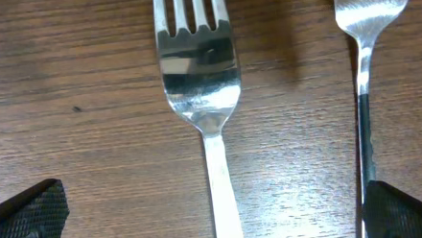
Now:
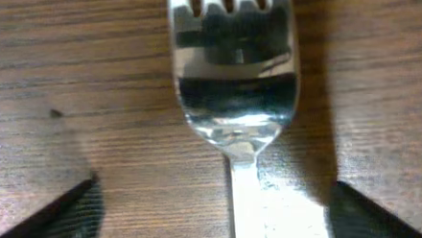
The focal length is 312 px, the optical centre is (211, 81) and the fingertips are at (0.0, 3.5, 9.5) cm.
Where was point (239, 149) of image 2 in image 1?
[207, 124]
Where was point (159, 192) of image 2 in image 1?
[153, 166]
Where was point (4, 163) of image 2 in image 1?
[38, 149]
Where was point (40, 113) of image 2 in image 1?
[66, 110]
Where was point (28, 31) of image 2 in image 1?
[59, 51]
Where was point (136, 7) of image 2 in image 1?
[133, 32]
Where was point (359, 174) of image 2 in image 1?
[299, 144]
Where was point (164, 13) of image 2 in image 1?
[152, 35]
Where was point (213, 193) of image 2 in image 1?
[193, 165]
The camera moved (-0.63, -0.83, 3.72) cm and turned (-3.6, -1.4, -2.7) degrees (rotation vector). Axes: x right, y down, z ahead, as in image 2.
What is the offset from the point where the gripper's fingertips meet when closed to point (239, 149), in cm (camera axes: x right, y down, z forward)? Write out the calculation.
In image 1: (207, 124)
Lens distortion: small
Without the rotation = (207, 124) rotated by (3.6, 1.4, 2.7) degrees = (213, 104)
Shift in y = 104 - 149 = -45 px
Pixels from centre = 104 - 81 = 23 px
Depth = (focal length * move down - pixels from centre * move ahead) / shift = (312 * (-0.83) - 23 * 3.72) / (-45) = (-258.96 - 85.56) / (-45) = -344.52 / (-45) = 7.7 cm
Right of the camera = (x - centre x) * depth / focal length = (239 - 211) * 7.7 / 312 = 0.7 cm
Down from the camera = (y - centre y) * depth / focal length = (149 - 81) * 7.7 / 312 = 1.7 cm
From the fingertips = (right, down, depth) - fingertips = (0.7, 1.7, 7.7) - (0.0, 3.5, 9.5) = (0.7, -1.8, -1.8) cm
Would closing now pinch that exact spot? no
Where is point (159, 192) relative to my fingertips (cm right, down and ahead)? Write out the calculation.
In image 1: (153, 166)
Lens distortion: small
Without the rotation = (153, 166) rotated by (3.6, 1.4, 2.7) degrees = (158, 142)
Shift in y = 142 - 192 = -50 px
Pixels from centre = 142 - 81 = 61 px
Depth = (focal length * move down - pixels from centre * move ahead) / shift = (312 * (-0.83) - 61 * 3.72) / (-50) = (-258.96 - 226.92) / (-50) = -485.88 / (-50) = 9.7 cm
Right of the camera = (x - centre x) * depth / focal length = (159 - 211) * 9.7 / 312 = -1.6 cm
Down from the camera = (y - centre y) * depth / focal length = (192 - 81) * 9.7 / 312 = 3.5 cm
From the fingertips = (right, down, depth) - fingertips = (-1.6, 3.5, 9.7) - (0.0, 3.5, 9.5) = (-1.6, 0.0, 0.2) cm
Would closing now pinch that exact spot? yes
